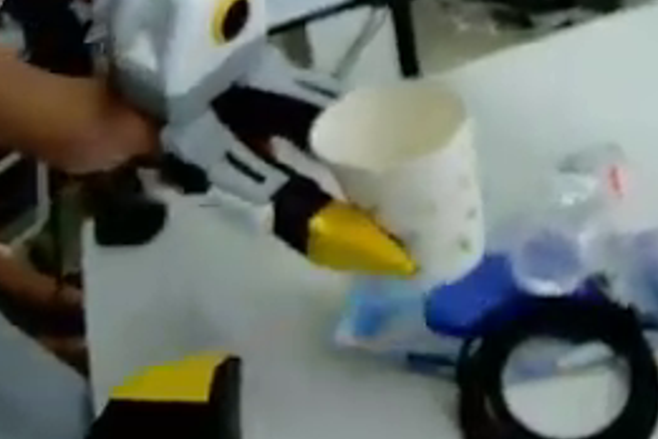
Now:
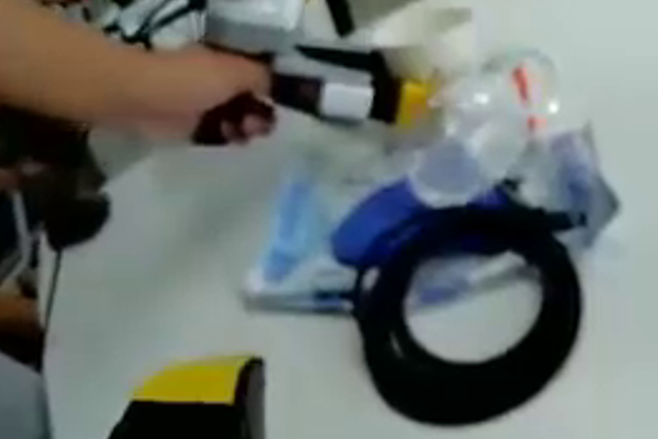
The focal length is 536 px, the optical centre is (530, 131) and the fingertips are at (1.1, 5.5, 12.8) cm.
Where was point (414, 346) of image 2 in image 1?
[509, 417]
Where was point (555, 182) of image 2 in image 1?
[642, 282]
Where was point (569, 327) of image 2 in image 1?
[649, 418]
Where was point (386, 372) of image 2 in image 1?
[480, 436]
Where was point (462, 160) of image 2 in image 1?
[561, 254]
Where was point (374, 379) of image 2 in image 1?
out of view
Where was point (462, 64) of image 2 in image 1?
[536, 138]
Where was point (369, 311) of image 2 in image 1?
[469, 378]
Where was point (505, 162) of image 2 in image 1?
[599, 259]
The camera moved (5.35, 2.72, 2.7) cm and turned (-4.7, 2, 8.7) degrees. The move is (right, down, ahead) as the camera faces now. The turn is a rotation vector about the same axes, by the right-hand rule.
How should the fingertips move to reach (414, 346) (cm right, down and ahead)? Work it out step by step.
Match in image 1: (509, 417)
Lens distortion: too large to triangulate
Estimated depth ≈ 21.8 cm
Right of the camera ≈ -5.1 cm
Down from the camera ≈ 9.5 cm
From the fingertips = (right, down, depth) - fingertips = (-5.1, 9.5, 21.8) - (1.1, 5.5, 12.8) = (-6.2, 4.0, 9.0) cm
Between the fingers? no
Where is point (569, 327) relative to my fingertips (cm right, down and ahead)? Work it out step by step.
Match in image 1: (649, 418)
Lens distortion: too large to triangulate
Estimated depth ≈ 21.5 cm
Right of the camera ≈ 1.6 cm
Down from the camera ≈ 8.2 cm
From the fingertips = (right, down, depth) - fingertips = (1.6, 8.2, 21.5) - (1.1, 5.5, 12.8) = (0.5, 2.7, 8.7) cm
Between the fingers? no
